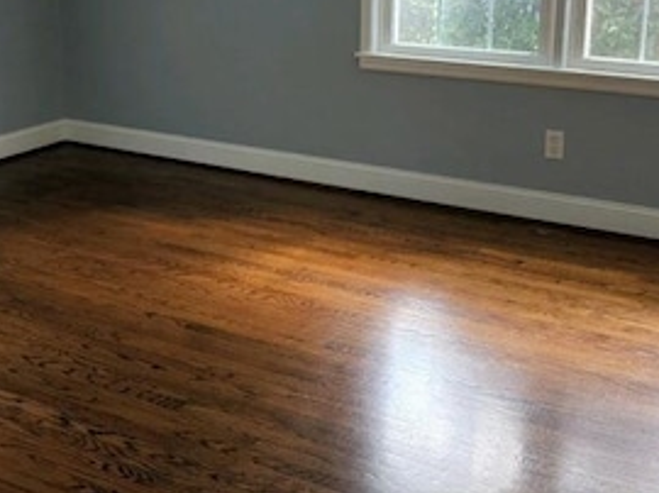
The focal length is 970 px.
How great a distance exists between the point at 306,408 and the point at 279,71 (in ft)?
7.70

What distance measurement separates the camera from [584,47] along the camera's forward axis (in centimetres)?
402

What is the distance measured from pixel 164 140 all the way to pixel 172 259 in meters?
1.51

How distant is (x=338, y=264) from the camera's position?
3798 millimetres

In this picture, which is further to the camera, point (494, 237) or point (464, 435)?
point (494, 237)

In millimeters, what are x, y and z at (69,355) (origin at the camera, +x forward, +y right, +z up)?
(3003, -812, -336)

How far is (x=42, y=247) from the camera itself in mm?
3885

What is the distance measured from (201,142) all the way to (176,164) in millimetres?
183

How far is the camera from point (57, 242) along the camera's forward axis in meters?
3.94

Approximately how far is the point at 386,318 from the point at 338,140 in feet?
5.01

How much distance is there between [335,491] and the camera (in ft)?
7.91

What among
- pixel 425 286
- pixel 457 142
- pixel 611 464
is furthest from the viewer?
pixel 457 142

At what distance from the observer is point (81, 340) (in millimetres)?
3101

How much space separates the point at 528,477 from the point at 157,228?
7.03 feet

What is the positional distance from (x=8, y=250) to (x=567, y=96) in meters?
2.39

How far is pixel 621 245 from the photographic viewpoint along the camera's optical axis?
4.06 metres

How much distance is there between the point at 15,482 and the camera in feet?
7.79

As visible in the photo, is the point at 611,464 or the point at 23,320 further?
the point at 23,320

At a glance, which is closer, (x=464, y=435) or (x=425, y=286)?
(x=464, y=435)

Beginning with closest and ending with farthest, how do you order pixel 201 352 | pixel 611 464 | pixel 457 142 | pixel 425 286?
pixel 611 464 < pixel 201 352 < pixel 425 286 < pixel 457 142

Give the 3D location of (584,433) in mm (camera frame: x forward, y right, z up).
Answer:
(2715, 667, -485)

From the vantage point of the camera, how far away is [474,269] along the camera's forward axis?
3.78 metres

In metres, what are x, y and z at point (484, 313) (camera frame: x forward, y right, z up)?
(3.41, 0.52, -0.22)
